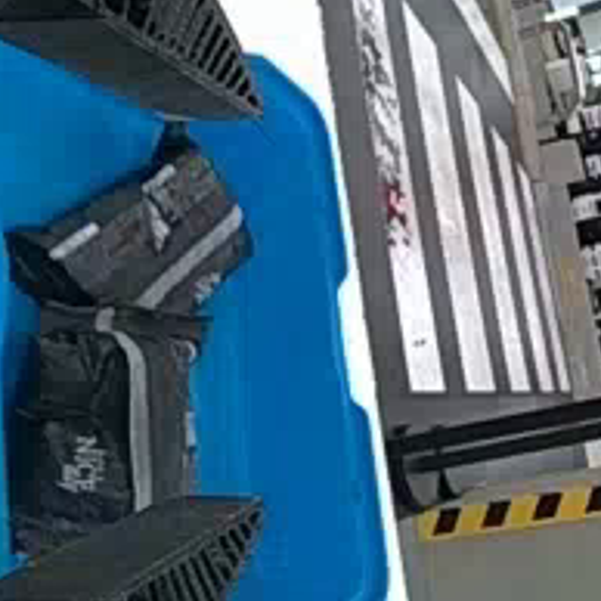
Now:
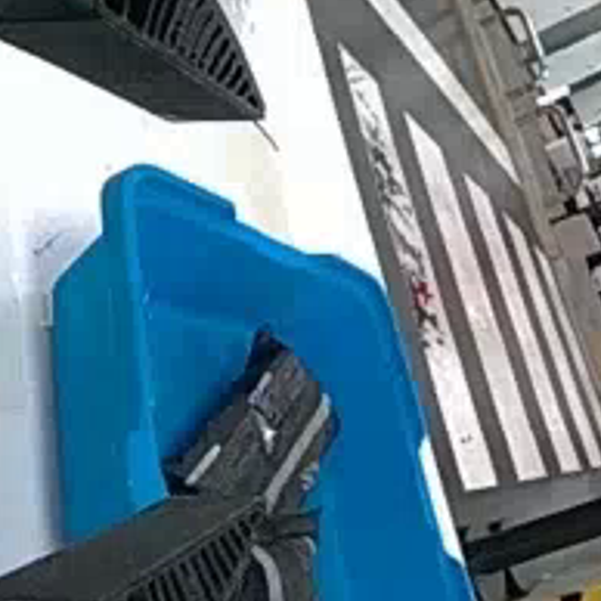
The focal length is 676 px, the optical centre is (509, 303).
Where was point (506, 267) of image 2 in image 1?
[486, 181]
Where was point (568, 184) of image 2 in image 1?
[562, 107]
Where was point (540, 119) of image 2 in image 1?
[544, 35]
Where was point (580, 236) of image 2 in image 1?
[566, 163]
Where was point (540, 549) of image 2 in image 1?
[476, 456]
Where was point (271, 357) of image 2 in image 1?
[177, 153]
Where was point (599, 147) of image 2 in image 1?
[600, 76]
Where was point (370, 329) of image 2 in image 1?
[302, 155]
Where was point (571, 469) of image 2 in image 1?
[521, 389]
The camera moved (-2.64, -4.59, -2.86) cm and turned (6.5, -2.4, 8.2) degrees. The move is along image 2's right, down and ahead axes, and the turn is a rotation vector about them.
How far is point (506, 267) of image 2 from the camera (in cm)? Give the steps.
In image 1: (486, 181)
Lens distortion: small
Corrected for the turn = (486, 181) rotated by (-6.5, 2.4, -8.2) degrees = (503, 261)
Disparity in y = 261 - 267 = -6 px, too small to triangulate
Estimated depth ~ 489.9 cm
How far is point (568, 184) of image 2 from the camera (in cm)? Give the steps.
In image 1: (562, 107)
Lens distortion: small
Corrected for the turn = (562, 107) rotated by (-6.5, 2.4, -8.2) degrees = (566, 180)
Disparity in y = 180 - 184 = -4 px, too small to triangulate
Estimated depth ~ 780.7 cm
